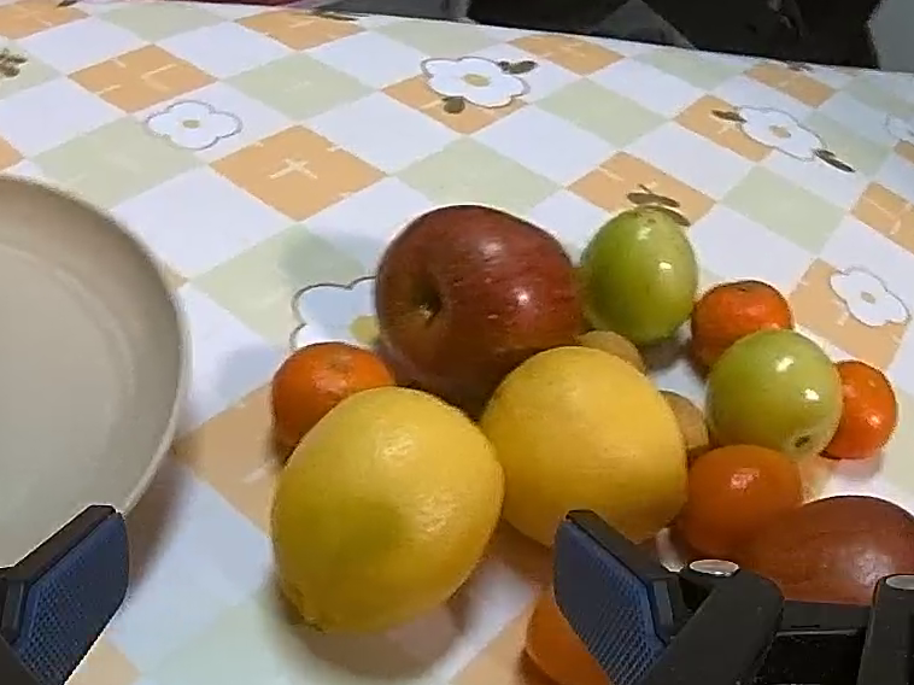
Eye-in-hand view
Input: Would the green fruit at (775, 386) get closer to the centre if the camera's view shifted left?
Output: no
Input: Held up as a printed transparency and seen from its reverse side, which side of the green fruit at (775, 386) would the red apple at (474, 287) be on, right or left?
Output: right
